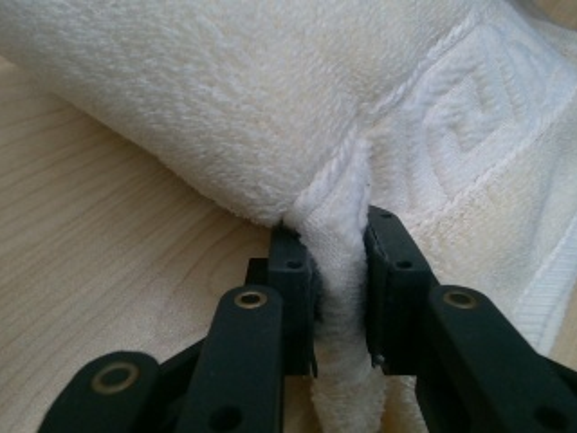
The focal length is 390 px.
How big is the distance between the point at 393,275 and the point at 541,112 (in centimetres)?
9.0

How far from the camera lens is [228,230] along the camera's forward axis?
13.2 cm

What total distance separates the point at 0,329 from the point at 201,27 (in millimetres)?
91

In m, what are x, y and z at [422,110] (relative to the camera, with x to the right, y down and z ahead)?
(0.035, -0.027, 0.100)

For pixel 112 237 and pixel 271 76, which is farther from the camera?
pixel 112 237

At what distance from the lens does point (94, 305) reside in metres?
0.110

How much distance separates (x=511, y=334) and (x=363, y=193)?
4.0 cm

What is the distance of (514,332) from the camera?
0.061 metres

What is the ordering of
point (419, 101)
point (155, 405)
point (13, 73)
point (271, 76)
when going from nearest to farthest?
1. point (155, 405)
2. point (271, 76)
3. point (419, 101)
4. point (13, 73)

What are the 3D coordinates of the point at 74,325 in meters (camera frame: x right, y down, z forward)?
(-0.058, 0.030, 0.106)

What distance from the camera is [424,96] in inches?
3.95

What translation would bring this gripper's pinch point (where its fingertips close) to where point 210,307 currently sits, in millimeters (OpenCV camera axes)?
(-34, 20, 4)

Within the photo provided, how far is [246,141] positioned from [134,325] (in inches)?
2.62

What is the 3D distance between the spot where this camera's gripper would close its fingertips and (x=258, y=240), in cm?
2.7

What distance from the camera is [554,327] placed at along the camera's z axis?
0.122 m

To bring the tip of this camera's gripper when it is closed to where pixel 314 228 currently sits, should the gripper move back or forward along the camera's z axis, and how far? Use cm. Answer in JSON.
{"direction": "back", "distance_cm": 3.1}

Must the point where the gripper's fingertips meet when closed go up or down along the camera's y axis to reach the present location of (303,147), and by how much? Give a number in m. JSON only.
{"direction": "up", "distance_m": 0.022}

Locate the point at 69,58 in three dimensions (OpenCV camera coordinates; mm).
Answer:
(-41, -30, 74)

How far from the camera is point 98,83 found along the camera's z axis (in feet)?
0.247

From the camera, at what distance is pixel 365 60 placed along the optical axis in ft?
0.298

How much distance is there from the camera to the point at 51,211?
0.120 m

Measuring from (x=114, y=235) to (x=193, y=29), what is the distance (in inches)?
2.86

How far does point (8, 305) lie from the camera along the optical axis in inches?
4.12

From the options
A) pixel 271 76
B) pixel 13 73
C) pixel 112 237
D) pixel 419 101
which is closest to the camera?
pixel 271 76

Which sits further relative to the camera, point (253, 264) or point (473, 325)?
point (253, 264)

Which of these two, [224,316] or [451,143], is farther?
[451,143]

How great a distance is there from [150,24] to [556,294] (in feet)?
0.444
